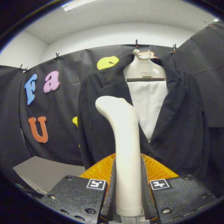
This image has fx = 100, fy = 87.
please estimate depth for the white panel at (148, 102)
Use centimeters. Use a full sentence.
The estimated depth of the white panel at (148, 102) from the camera is 23.9 centimeters.
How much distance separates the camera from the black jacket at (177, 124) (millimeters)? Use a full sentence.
The black jacket at (177, 124) appears at a camera distance of 214 millimeters.
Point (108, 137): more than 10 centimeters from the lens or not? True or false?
True.
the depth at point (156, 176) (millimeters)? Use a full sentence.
Relative to the camera, point (156, 176) sits at a depth of 71 millimeters.
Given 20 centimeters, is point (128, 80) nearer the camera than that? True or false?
False.
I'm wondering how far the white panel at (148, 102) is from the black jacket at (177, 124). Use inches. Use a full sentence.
From the black jacket at (177, 124) to the white panel at (148, 102) it is 4.0 inches.
